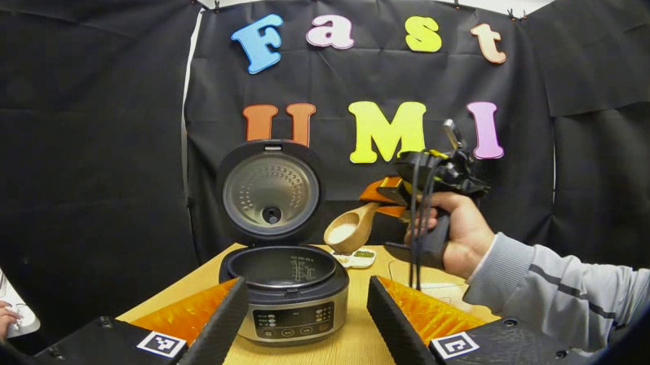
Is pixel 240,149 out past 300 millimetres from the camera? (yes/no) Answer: yes
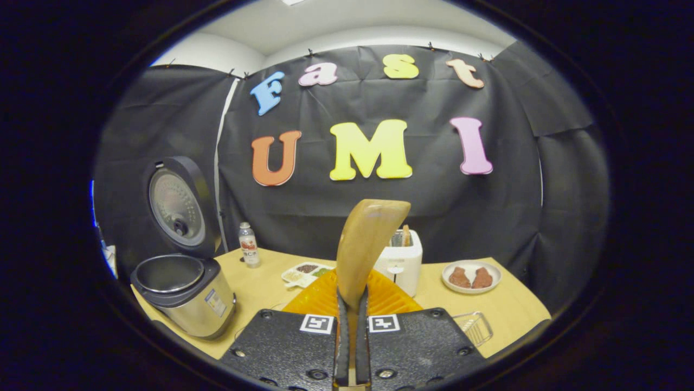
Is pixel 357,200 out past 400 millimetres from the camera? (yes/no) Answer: yes
